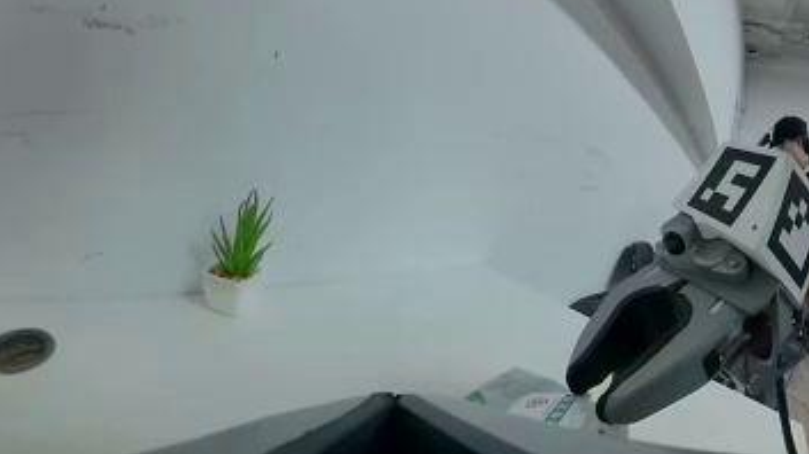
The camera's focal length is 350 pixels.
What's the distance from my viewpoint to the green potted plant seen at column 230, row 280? Looking through the camera, the green potted plant seen at column 230, row 280 is about 33.7 centimetres away.
